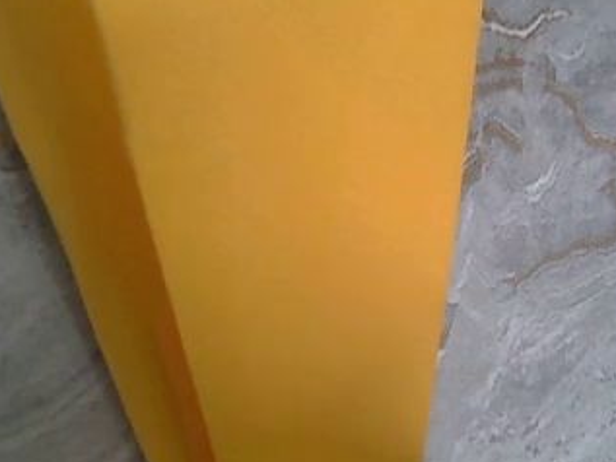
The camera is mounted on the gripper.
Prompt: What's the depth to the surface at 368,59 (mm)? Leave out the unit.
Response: 77

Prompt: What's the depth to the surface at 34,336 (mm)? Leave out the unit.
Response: 69

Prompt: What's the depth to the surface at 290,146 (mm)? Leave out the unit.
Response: 74

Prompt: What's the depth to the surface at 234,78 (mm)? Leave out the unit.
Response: 70

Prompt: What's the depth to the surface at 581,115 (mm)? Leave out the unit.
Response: 113

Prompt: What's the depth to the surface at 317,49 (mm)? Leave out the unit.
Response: 74

